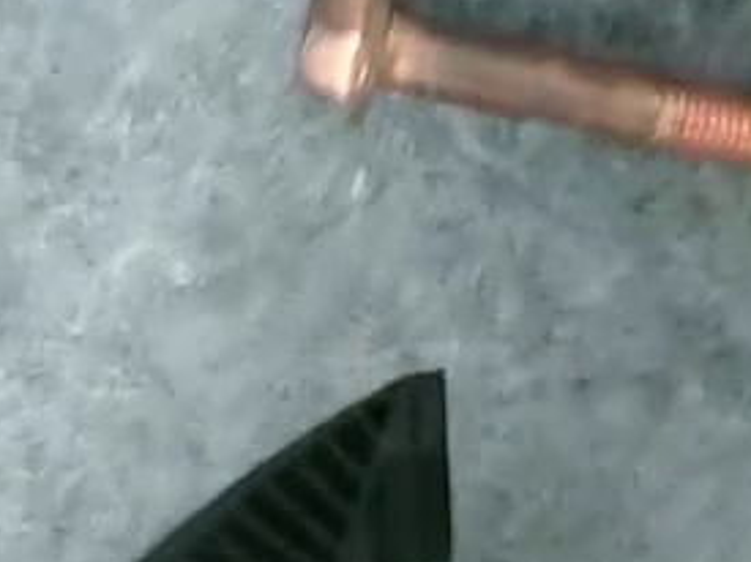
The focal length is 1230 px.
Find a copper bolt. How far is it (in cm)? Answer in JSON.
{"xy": [364, 47], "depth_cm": 15.0}
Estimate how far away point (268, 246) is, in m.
0.170
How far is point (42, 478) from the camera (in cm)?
18.2
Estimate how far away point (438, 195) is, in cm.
16.9
